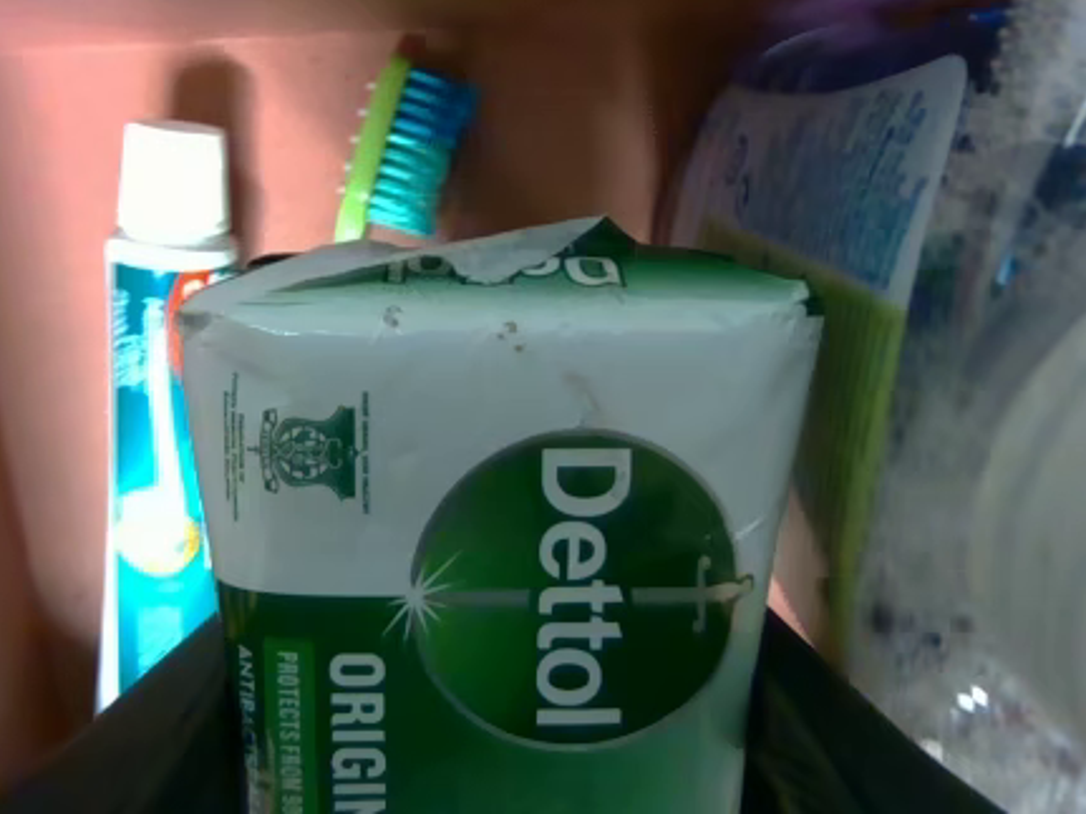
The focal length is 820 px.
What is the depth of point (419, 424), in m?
0.064
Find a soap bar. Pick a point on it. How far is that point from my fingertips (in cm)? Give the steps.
Where the fingertips would meet: pixel (497, 656), depth ~ 9.5 cm
Soap bar: pixel (497, 409), depth ~ 6.4 cm
Forward = object depth - fingertip depth = 6.4 - 9.5 = -3.1 cm
Right of the fingertips ~ 0.0 cm
Down from the fingertips ~ -3.1 cm
Straight-line distance = sqrt(forward**2 + right**2 + down**2) = sqrt((-3.1)**2 + 0.0**2 + (-3.1)**2) = 4.4 cm
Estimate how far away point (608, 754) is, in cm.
6.9
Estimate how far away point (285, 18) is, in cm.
13.1
